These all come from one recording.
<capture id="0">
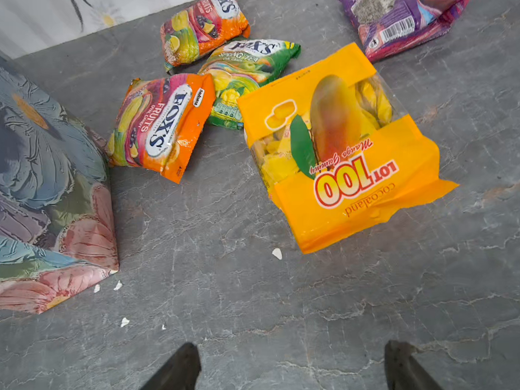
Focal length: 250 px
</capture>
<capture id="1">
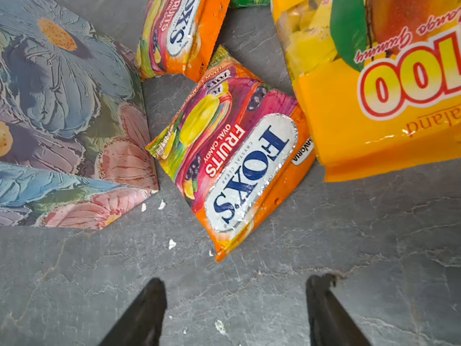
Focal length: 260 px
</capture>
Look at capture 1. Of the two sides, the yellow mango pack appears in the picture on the right.
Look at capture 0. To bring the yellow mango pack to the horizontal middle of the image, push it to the left.
